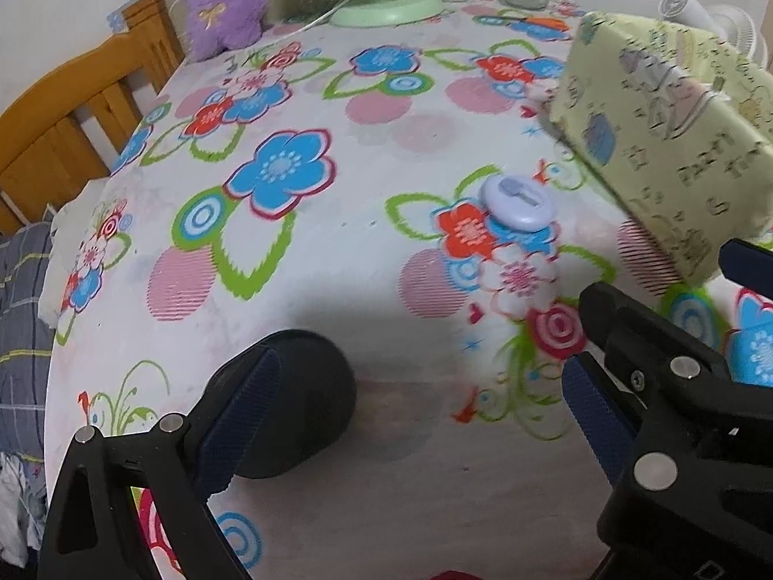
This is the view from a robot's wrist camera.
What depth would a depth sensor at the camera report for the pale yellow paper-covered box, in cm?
13.2
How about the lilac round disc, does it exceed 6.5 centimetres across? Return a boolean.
False
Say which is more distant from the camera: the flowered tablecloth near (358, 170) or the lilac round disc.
flowered tablecloth
